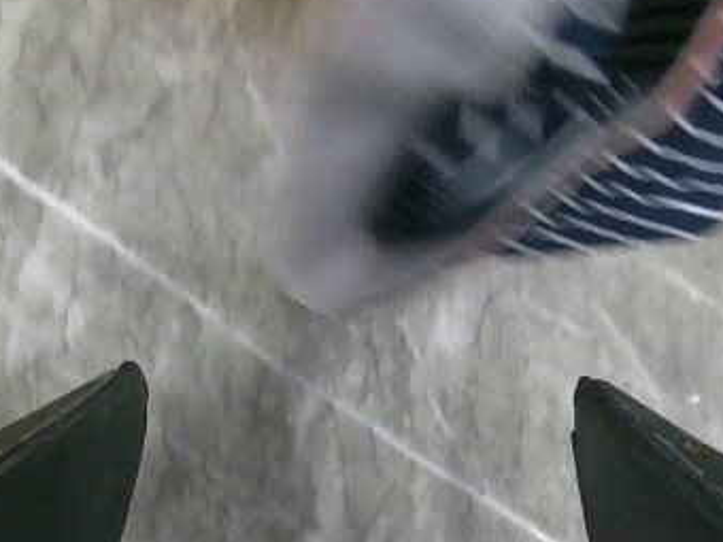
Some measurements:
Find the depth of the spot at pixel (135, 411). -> 5.9 in.
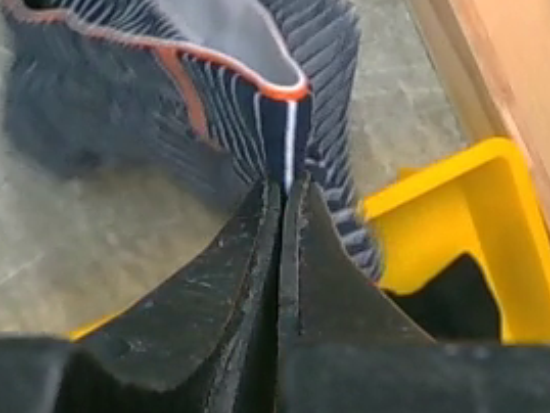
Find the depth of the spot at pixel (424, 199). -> 21.6 in.
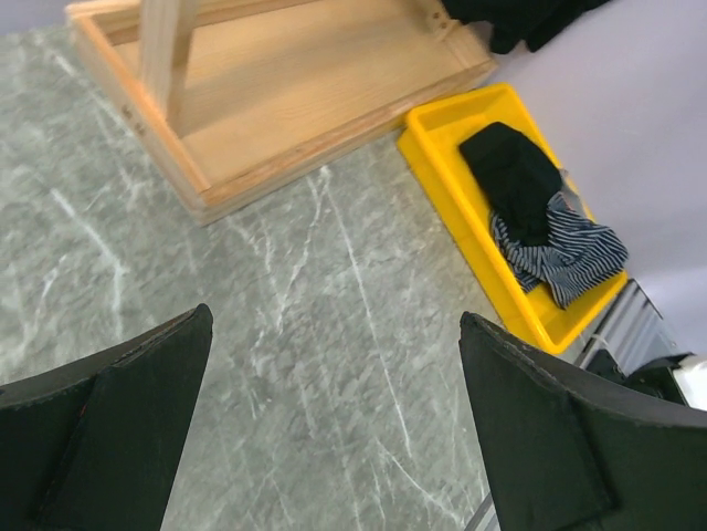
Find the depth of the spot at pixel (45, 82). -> 16.8 in.
